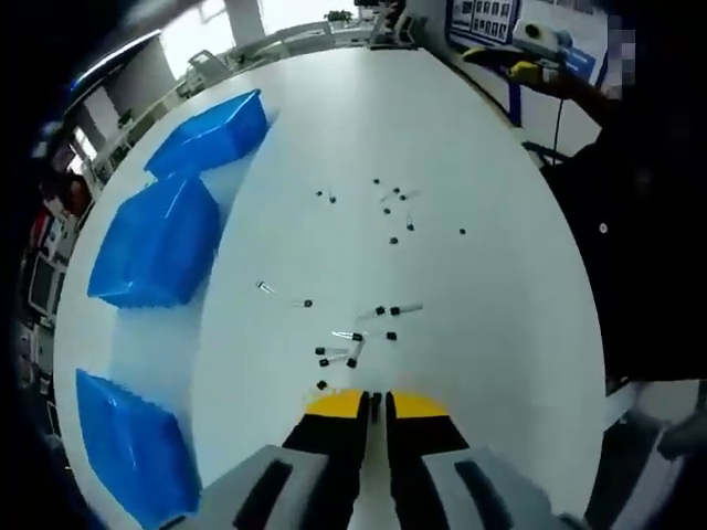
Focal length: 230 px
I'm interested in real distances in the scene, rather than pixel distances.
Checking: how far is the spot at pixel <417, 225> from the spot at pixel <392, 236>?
Approx. 0.8in
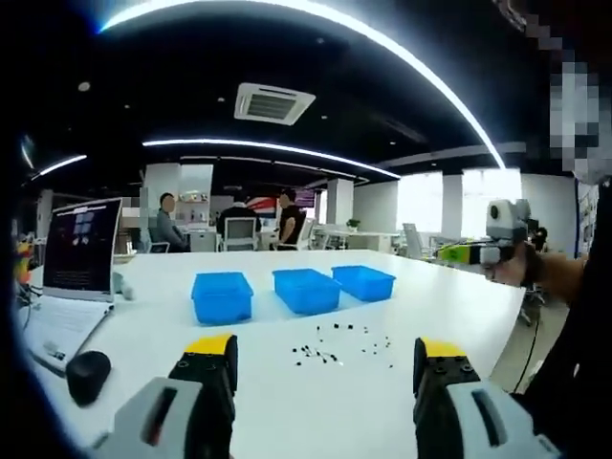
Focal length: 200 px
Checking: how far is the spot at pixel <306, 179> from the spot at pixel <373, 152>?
Approx. 80.0in
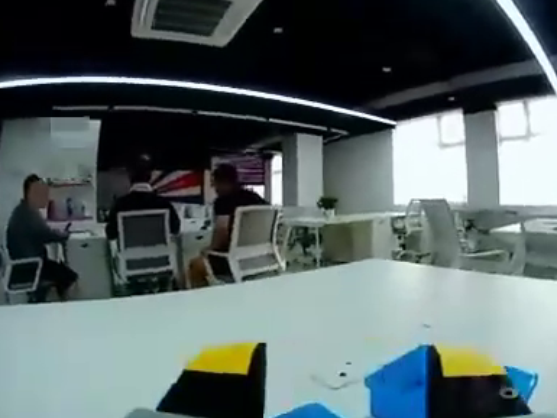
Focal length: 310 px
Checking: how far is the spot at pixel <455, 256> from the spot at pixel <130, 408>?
Approx. 68.1in
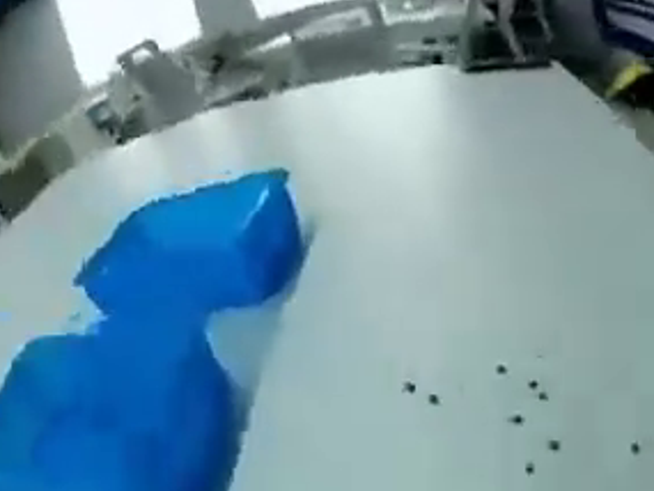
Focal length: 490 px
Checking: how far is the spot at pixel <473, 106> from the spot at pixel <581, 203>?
Approx. 12.2in
